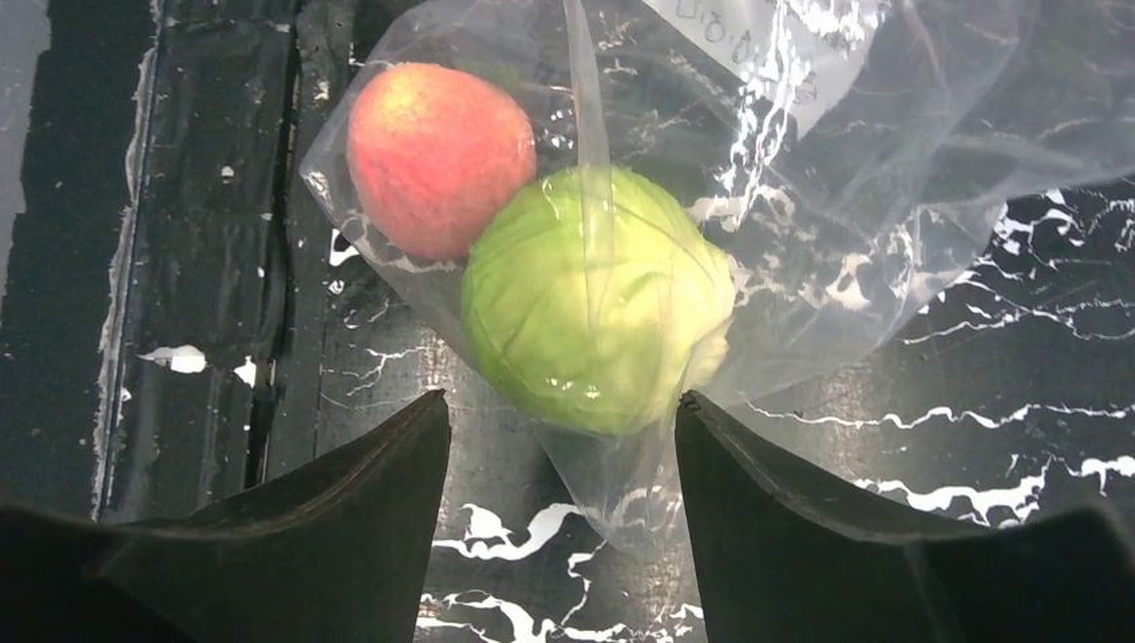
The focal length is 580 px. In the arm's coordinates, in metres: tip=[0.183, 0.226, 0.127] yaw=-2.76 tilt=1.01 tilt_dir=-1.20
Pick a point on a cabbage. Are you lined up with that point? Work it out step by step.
Cabbage: pixel (596, 315)
Spot straight below the gripper: (560, 403)
Gap right in the image ~ 0.010 m
Gap up in the image ~ 0.026 m
Image right, in the arm's axes = (cos(yaw), sin(yaw)) = (cos(-2.76), sin(-2.76)) = (-0.928, -0.372)
Image up, in the arm's axes = (-sin(yaw), cos(yaw)) = (0.372, -0.928)
Move = gap right * image right + gap up * image up = 0.010 * (-0.928, -0.372) + 0.026 * (0.372, -0.928) = (0.000, -0.028) m
New position = tip + move = (0.183, 0.226) + (0.000, -0.028) = (0.183, 0.198) m
Length of the move = sqrt(0.000**2 + (-0.028)**2) = 0.028 m
Lined up (within 0.02 m)? 0.028 >= 0.02, so no
